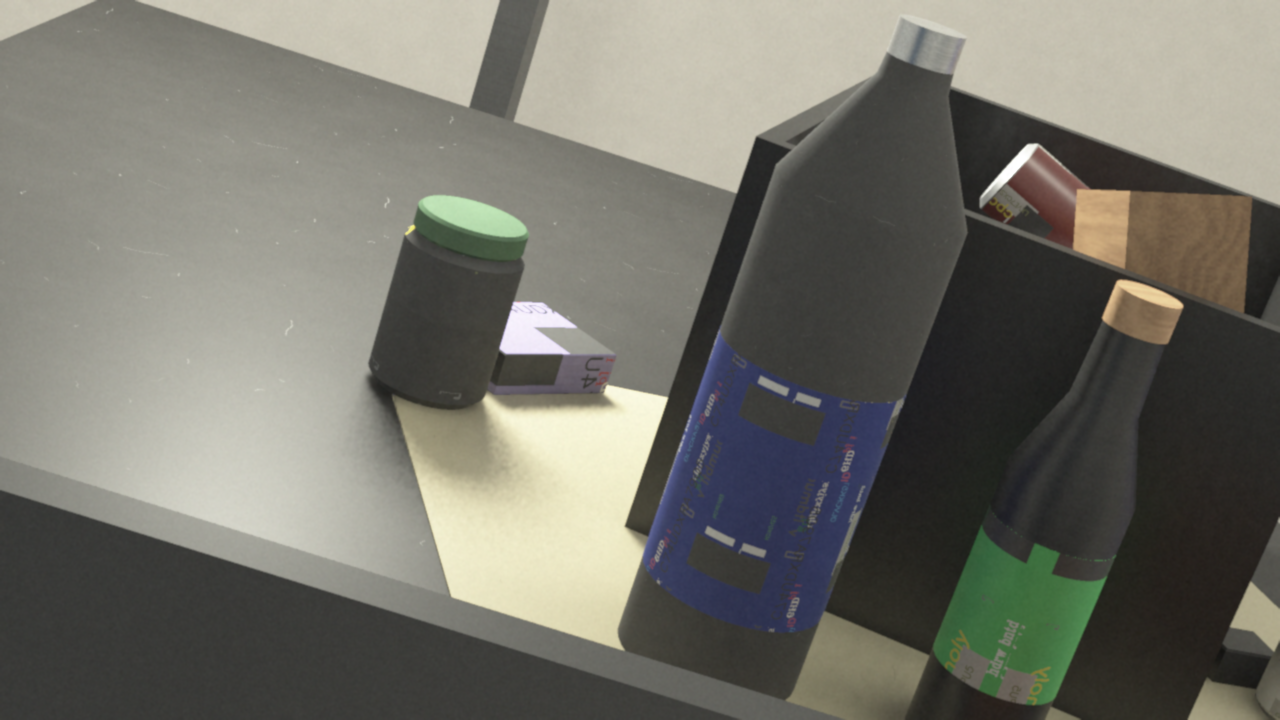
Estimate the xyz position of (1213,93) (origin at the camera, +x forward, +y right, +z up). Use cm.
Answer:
(437.2, 126.8, 58.9)

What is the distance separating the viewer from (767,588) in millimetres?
874

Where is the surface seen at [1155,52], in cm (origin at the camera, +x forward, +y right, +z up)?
(431.2, 112.4, 67.0)

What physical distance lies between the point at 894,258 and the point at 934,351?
0.159m

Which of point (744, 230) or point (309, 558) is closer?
point (309, 558)

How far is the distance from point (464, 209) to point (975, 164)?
396 mm

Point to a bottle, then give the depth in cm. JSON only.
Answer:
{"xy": [1050, 531], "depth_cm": 86.7}

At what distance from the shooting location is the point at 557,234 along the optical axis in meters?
1.531

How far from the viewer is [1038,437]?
0.879 metres

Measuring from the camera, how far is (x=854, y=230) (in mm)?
821

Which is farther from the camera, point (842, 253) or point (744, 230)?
point (744, 230)

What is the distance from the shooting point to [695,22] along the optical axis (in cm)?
411.1

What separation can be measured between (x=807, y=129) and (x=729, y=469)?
0.245m

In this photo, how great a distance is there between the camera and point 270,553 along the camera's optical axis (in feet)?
1.892

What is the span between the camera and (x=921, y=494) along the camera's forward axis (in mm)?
993

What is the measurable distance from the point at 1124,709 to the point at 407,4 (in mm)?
3217

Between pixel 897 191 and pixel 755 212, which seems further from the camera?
pixel 755 212

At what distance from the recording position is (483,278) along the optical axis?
1.087 m
